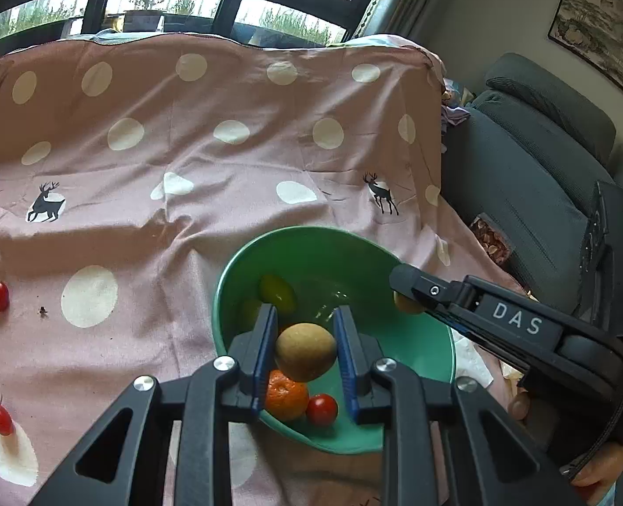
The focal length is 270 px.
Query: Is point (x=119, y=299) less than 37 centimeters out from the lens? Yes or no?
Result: yes
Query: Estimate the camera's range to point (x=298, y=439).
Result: approx. 12.0 centimeters
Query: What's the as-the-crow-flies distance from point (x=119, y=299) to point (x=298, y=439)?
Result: approx. 20.5 centimeters
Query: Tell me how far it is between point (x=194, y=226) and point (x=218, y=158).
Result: approx. 19.7 centimeters
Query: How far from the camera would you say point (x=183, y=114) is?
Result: approx. 39.9 centimeters
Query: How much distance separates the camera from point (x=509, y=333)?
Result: approx. 7.0 centimeters
